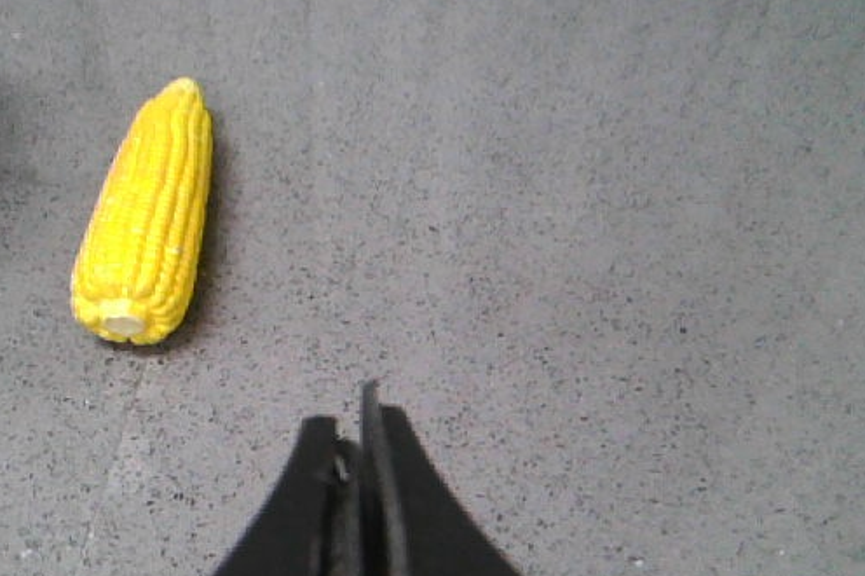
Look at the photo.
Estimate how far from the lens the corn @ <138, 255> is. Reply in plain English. The distance from the camera to the corn @ <138, 255> is 359 mm.
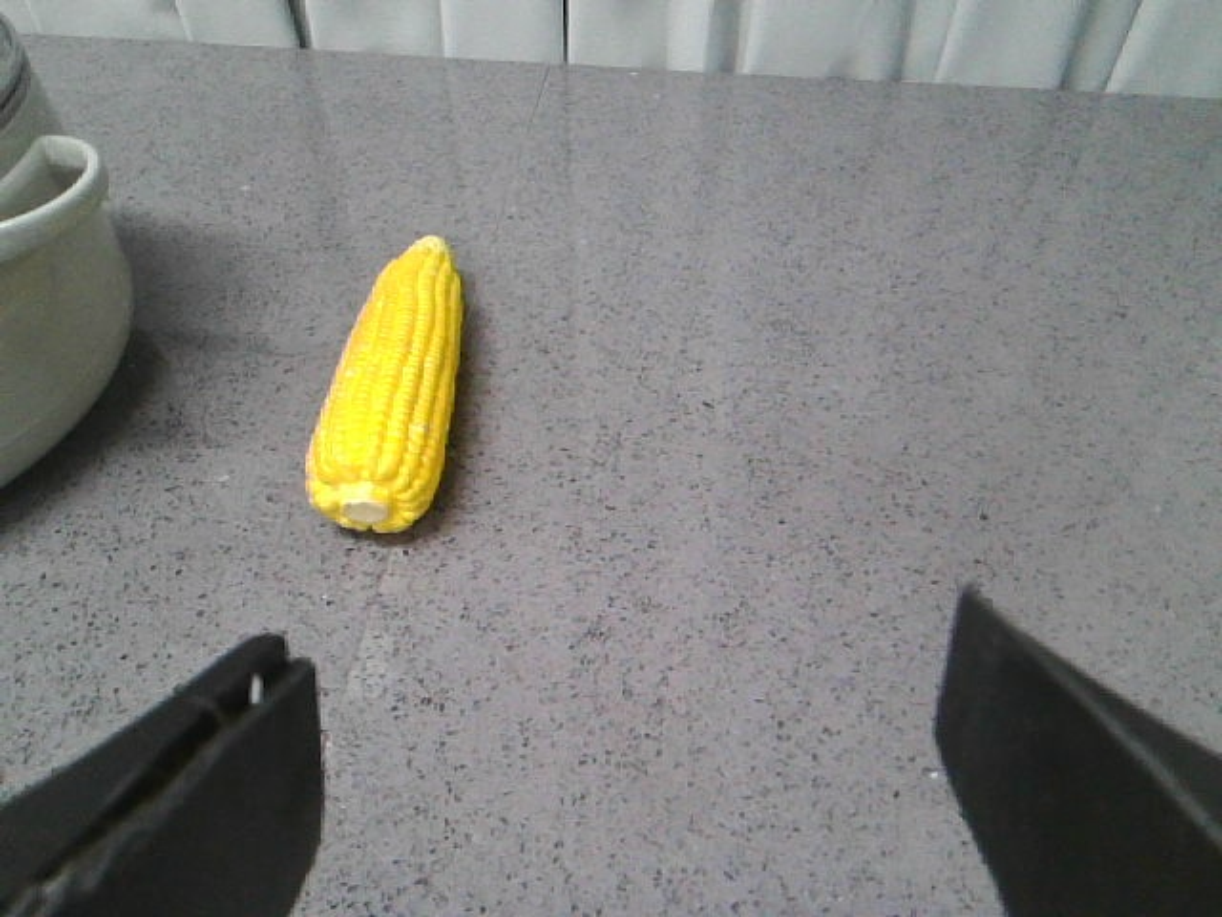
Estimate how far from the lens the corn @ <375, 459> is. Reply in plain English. The distance from the camera to the corn @ <375, 459> is 348 mm.
